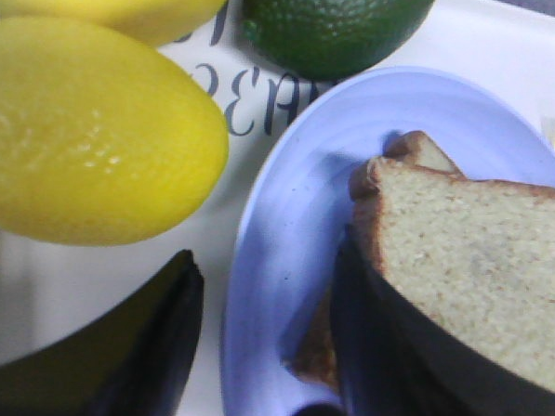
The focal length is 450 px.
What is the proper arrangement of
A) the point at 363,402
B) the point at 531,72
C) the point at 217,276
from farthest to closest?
the point at 531,72, the point at 217,276, the point at 363,402

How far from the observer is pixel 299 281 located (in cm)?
18.1

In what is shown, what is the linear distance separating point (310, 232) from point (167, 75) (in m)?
0.09

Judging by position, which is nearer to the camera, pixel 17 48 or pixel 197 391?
pixel 17 48

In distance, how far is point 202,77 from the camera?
0.19 meters

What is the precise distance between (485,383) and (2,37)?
4.76 inches

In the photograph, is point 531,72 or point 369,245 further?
point 531,72

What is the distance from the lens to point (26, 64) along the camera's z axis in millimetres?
105

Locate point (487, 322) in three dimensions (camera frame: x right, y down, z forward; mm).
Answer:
(73, 40, 161)

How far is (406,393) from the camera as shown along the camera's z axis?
0.08 metres

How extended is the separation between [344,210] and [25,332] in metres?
0.12

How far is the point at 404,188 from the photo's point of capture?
0.16 metres

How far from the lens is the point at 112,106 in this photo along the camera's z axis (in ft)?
0.37

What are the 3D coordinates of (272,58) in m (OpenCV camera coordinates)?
(-0.002, -0.058, 0.173)

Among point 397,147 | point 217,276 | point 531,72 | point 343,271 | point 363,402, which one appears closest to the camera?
point 363,402

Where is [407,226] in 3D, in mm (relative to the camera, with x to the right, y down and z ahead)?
(45, 6, 158)

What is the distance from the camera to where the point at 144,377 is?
0.261 ft

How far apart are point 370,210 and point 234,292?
0.179 feet

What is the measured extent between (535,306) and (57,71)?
175 millimetres

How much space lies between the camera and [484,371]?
74 mm

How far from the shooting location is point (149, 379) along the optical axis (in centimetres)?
8.2

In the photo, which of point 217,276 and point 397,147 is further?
point 397,147

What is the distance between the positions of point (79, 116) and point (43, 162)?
0.01 m
